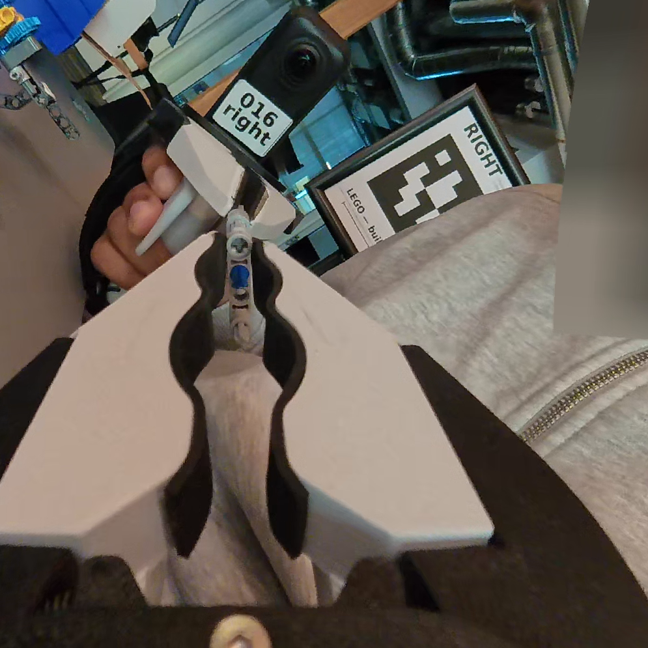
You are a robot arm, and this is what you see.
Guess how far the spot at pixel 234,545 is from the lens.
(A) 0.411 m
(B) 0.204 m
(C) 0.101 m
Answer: B
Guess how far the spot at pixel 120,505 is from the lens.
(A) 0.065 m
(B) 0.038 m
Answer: A
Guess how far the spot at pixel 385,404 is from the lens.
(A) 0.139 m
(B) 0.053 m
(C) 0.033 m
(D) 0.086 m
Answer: D
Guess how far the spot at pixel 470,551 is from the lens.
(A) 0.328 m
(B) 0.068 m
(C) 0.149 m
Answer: B
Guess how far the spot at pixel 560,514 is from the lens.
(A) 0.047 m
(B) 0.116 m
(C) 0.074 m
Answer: C
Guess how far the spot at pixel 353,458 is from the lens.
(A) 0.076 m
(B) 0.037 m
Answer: A
